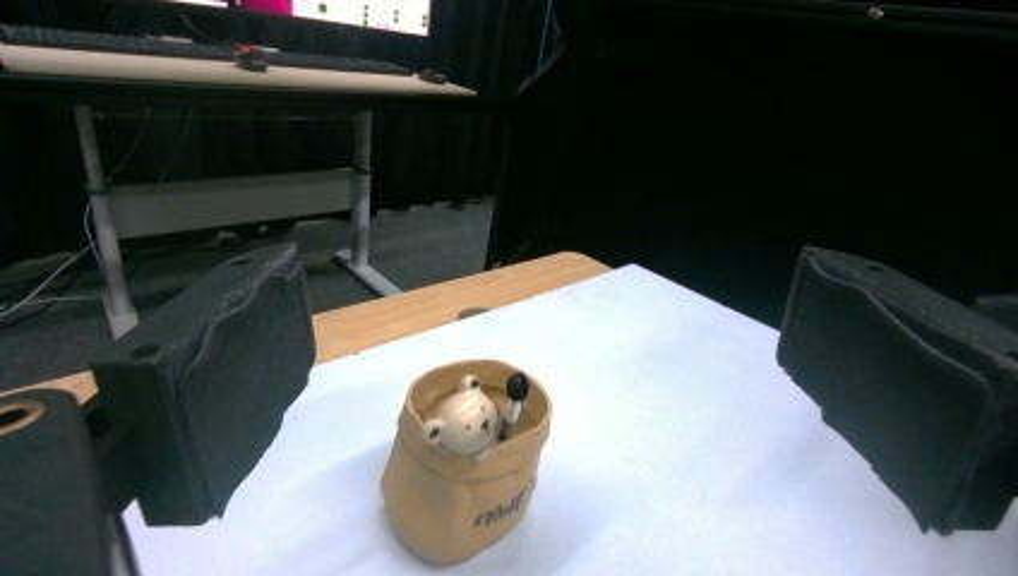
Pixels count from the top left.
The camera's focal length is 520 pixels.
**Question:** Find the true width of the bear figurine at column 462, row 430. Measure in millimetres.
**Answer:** 28 millimetres

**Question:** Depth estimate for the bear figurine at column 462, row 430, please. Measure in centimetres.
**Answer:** 22.1 centimetres

